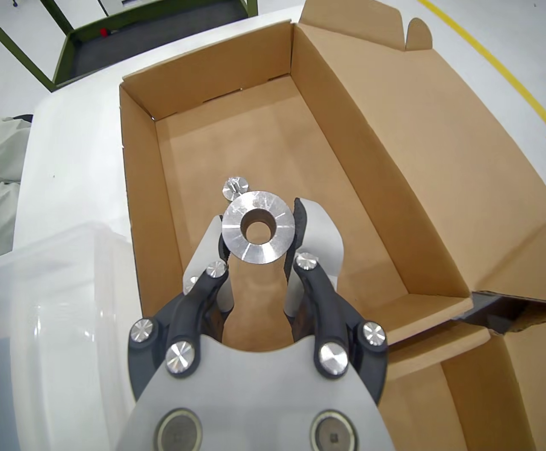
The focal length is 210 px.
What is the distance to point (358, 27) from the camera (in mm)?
251

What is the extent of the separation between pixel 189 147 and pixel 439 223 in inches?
10.65

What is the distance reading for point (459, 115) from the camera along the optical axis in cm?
23.8

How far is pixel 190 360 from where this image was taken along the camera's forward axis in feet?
0.179

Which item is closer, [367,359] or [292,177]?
[367,359]

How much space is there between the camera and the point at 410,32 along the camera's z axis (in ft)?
0.939

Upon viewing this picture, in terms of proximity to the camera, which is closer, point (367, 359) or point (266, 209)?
point (367, 359)

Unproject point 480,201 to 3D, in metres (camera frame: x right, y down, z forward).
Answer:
(0.183, -0.014, 0.163)

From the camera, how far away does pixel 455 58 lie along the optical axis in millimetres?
1083

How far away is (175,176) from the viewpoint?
0.818 feet

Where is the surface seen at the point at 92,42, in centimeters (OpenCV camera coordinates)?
(-64.8, -64.6, 68.2)

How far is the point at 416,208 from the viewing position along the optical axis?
5.78 inches

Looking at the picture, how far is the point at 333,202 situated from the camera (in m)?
0.217

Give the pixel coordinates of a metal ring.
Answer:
(260, 251)

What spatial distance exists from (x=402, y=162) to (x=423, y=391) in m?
0.194

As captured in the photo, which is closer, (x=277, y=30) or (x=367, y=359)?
(x=367, y=359)

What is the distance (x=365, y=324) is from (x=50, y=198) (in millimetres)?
393

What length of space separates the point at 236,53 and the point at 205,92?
0.062 m
